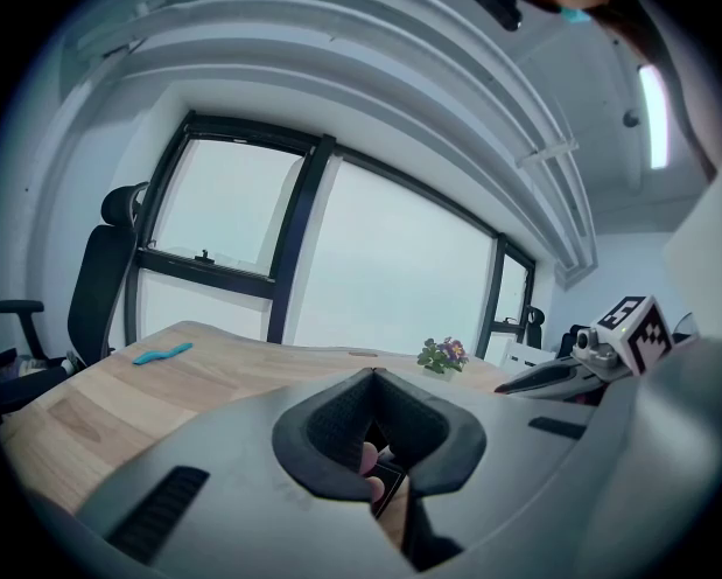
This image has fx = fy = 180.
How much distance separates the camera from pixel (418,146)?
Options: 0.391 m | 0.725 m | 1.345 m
0.725 m
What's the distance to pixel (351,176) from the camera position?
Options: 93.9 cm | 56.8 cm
93.9 cm
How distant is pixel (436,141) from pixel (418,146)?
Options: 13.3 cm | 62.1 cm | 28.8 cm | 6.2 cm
13.3 cm
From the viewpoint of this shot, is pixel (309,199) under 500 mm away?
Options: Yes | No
No
